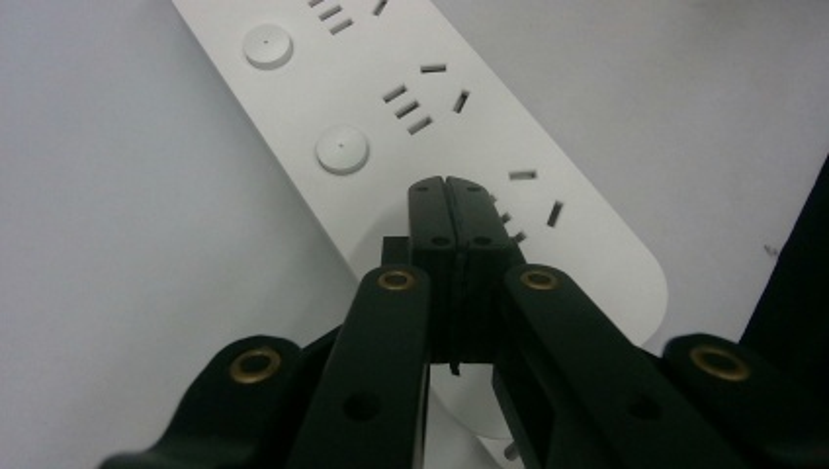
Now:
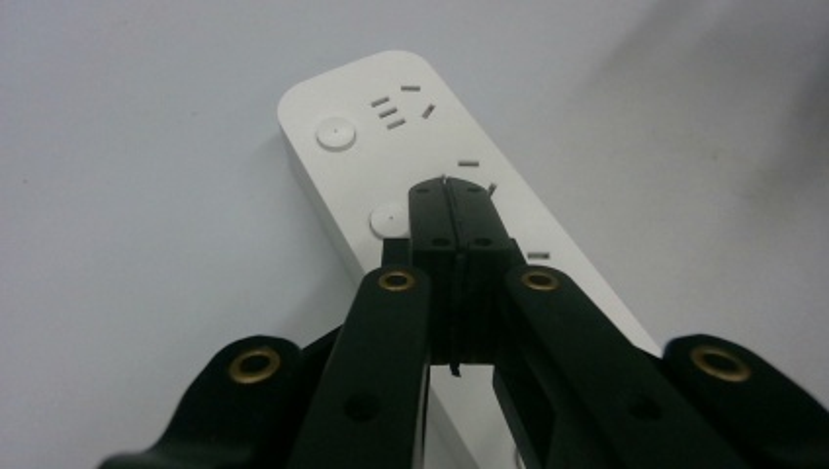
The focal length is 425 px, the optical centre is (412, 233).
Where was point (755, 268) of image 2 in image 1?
[696, 84]
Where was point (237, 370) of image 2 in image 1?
on the gripper
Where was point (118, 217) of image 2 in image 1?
out of view
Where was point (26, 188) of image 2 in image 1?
out of view
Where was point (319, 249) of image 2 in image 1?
[218, 104]
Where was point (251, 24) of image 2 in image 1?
out of view
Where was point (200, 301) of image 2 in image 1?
[94, 169]
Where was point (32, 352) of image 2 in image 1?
out of view
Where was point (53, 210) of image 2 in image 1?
out of view
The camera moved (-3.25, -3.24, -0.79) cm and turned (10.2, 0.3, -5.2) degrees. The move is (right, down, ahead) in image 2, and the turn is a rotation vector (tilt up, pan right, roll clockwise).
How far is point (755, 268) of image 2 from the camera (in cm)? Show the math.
Match in image 1: (696, 84)
Lens distortion: small
With the camera's turn undone = (696, 84) rotated by (-10.2, -0.3, 5.2) degrees = (690, 190)
Shift in y = 190 − 268 = -78 px
Pixels from centre = 190 − 233 = -43 px
Depth = (focal length × move down − pixels from centre × move ahead) / shift = (425 × (-3.24) − (-43) × (-0.79)) / (-78) = (-1377 − 33.97) / (-78) = -1410.97 / (-78) = 18.1 cm
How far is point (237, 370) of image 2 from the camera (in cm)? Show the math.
Match in image 1: it moves with the camera, so can't triangulate
Depth ≈ 5.8 cm
